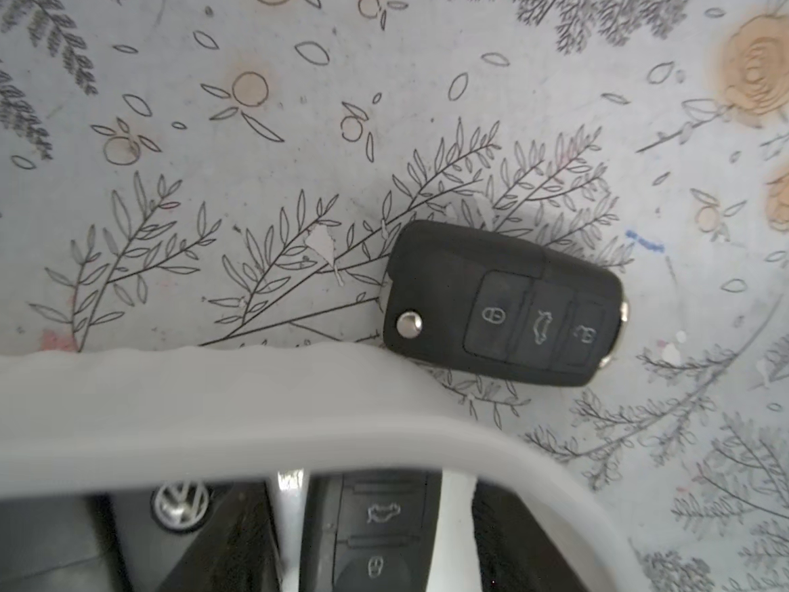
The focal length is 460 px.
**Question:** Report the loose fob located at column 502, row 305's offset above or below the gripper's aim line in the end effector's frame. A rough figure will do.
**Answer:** up 0.02 meters

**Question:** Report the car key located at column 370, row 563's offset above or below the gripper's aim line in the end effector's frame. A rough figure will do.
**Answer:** down 0.03 meters

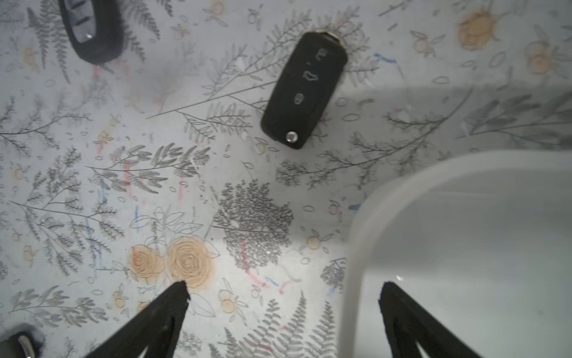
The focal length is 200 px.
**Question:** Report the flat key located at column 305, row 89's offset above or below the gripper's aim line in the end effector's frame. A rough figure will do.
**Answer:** up 0.08 meters

